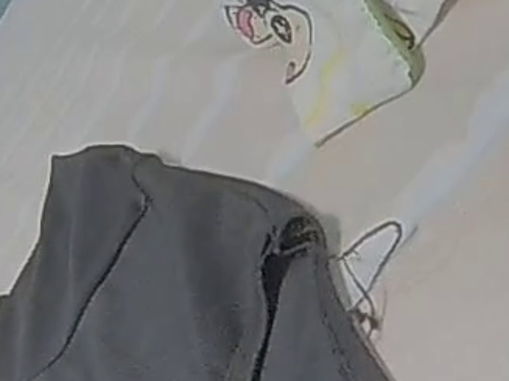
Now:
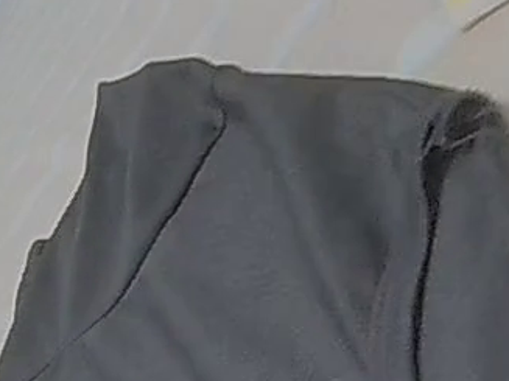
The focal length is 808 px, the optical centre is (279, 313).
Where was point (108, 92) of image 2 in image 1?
[59, 167]
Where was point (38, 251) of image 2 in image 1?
[0, 304]
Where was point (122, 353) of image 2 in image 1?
out of view
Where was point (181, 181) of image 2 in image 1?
[107, 257]
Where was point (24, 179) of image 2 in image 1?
out of view
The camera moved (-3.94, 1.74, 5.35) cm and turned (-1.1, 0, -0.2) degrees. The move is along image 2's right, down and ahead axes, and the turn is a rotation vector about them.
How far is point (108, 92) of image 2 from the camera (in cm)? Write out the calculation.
Match in image 1: (59, 167)
Lens distortion: too large to triangulate
Depth by eye ≈ 37.1 cm
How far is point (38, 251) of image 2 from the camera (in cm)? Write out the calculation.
Match in image 1: (0, 304)
Lens distortion: too large to triangulate
Depth by eye ≈ 37.4 cm
